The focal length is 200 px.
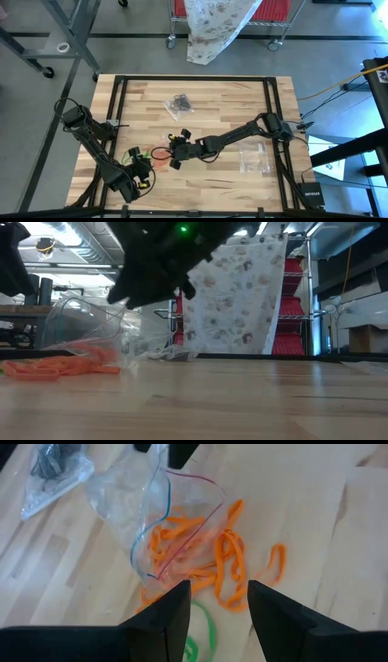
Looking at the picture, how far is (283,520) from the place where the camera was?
0.642 ft

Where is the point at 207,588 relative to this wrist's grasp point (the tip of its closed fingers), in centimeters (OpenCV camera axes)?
(0.2, 1.4, 8.8)

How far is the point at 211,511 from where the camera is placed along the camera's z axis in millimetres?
223

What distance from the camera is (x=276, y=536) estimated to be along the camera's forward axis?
19.3 centimetres

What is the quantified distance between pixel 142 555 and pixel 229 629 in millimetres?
128

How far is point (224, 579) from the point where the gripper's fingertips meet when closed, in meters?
0.088

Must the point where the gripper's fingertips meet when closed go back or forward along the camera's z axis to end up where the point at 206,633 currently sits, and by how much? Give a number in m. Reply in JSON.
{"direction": "forward", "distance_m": 0.076}

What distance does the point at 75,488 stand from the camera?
306 millimetres

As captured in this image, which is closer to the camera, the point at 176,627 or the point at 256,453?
the point at 176,627

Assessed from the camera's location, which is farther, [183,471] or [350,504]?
[183,471]

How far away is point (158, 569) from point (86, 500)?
0.172 meters

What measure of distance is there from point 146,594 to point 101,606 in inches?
2.46

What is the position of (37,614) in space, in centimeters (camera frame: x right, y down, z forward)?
(-20.8, 7.9, 25.6)

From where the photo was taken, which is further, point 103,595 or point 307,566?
point 103,595

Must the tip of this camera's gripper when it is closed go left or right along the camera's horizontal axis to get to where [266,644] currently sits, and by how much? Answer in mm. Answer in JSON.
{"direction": "right", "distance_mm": 18}

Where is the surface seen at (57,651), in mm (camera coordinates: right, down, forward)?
(-25, 18, 35)

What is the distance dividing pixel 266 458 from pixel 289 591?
14.9 cm

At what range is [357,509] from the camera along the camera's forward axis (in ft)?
0.585

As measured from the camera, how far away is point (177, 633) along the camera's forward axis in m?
0.080

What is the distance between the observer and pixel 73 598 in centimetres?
24.6

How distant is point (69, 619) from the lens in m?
0.239

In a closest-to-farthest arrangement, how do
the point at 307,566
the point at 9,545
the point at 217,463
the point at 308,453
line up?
the point at 307,566
the point at 308,453
the point at 217,463
the point at 9,545

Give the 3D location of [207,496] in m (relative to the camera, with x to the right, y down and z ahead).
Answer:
(0.014, -0.068, 0.230)

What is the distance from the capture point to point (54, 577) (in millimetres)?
266

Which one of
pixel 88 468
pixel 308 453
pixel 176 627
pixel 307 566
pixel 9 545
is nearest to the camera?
pixel 176 627

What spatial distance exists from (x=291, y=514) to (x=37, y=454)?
0.400 metres

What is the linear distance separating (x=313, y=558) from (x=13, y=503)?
0.472m
